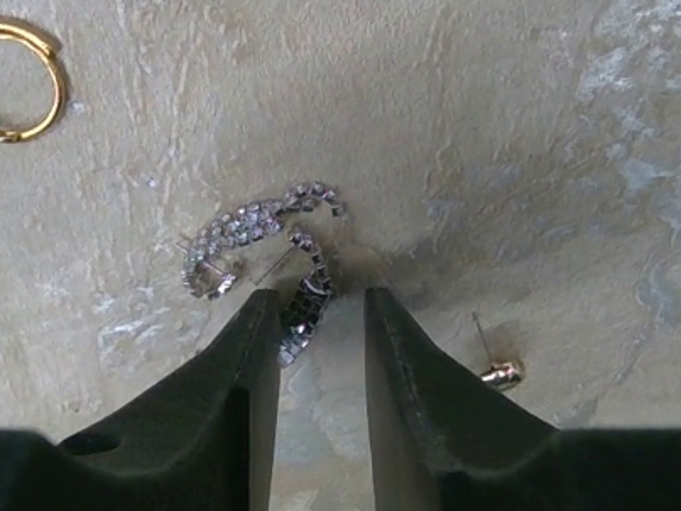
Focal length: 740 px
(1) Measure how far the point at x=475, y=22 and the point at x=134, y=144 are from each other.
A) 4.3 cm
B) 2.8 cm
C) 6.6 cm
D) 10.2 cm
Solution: C) 6.6 cm
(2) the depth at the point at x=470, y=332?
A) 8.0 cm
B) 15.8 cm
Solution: B) 15.8 cm
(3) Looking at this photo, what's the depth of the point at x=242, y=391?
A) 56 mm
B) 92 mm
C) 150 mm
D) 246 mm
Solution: B) 92 mm
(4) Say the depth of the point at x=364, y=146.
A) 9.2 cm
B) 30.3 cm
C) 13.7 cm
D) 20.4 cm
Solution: C) 13.7 cm
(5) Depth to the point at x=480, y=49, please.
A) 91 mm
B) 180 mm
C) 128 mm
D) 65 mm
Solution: C) 128 mm
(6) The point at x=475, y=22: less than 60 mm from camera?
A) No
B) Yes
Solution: A) No
